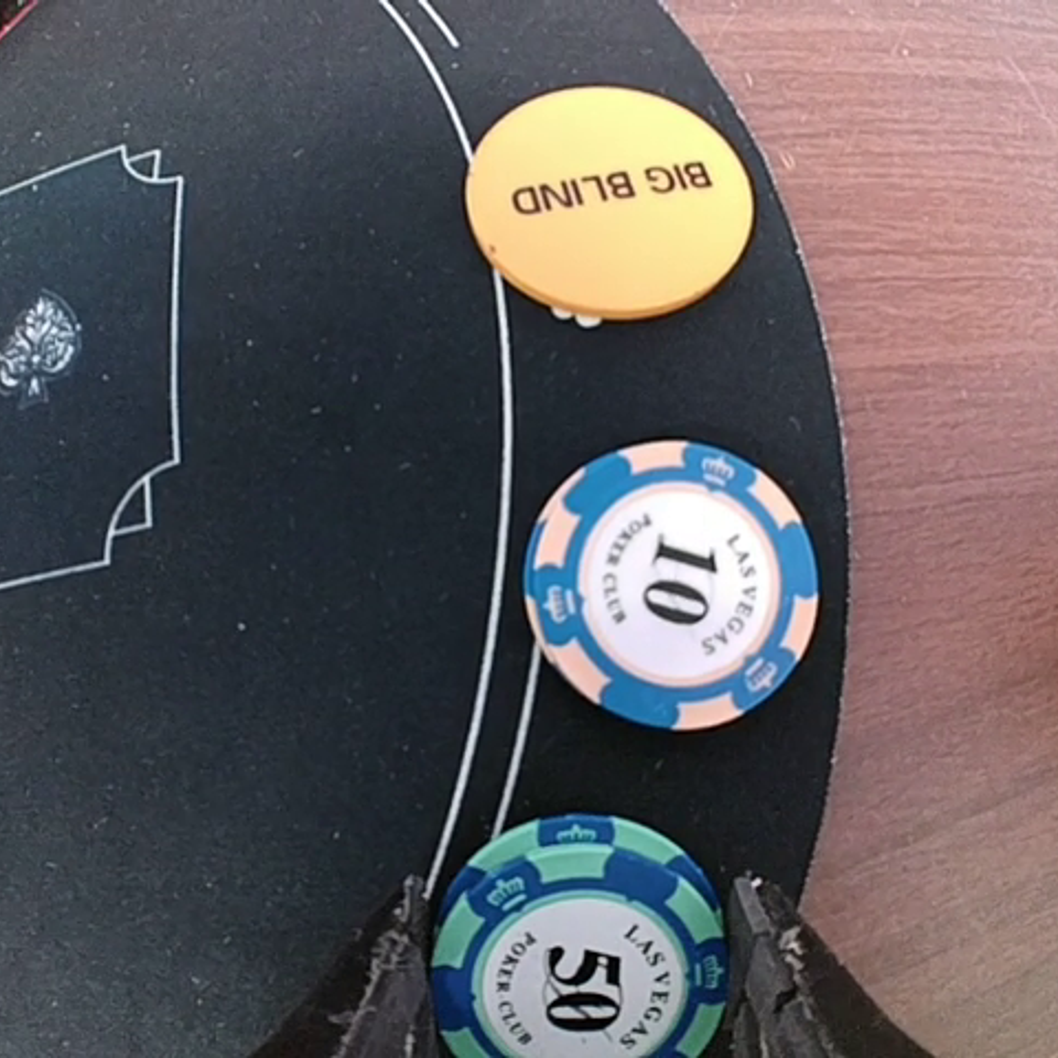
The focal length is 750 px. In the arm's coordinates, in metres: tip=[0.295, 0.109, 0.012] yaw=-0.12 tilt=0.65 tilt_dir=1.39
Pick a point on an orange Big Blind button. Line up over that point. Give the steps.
Orange Big Blind button: at (609, 201)
Spot straight below the gripper: (585, 923)
Offset right in the image ≈ 0.006 m
Offset up in the image ≈ 0.110 m
Image right, in the arm's axes = (cos(yaw), sin(yaw)) = (cos(-0.12), sin(-0.12)) = (0.993, -0.120)
Image up, in the arm's axes = (-sin(yaw), cos(yaw)) = (0.120, 0.993)
Move = offset right × image right + offset up × image up = 0.006 × (0.993, -0.120) + 0.110 × (0.120, 0.993) = (0.019, 0.109) m
Target = tip + move = (0.295, 0.109) + (0.019, 0.109) = (0.314, 0.218) m
Length of the move = √(0.019² + 0.109²) = 0.111 m
Lined up to begin with (within 0.02 m)? 0.111 ≥ 0.02, so no
